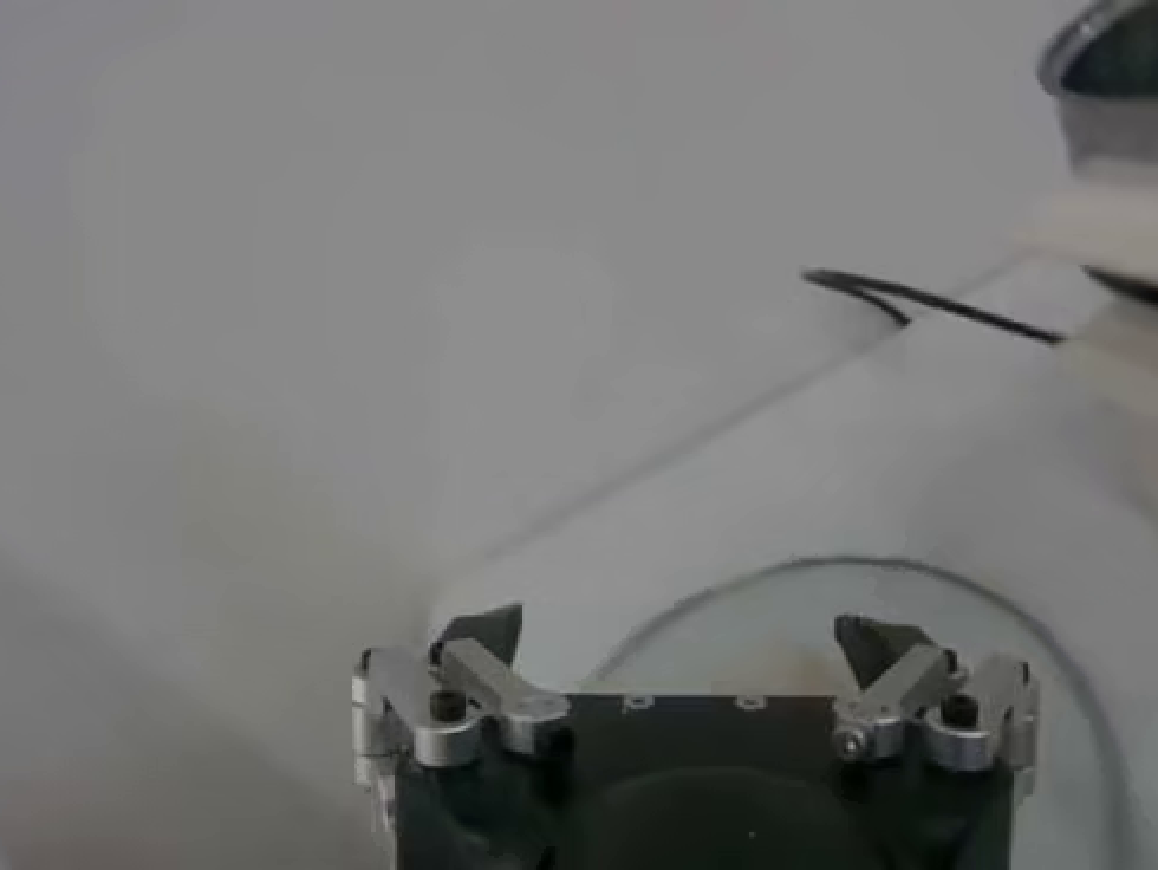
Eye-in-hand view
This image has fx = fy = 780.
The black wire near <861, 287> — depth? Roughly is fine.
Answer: 581 mm
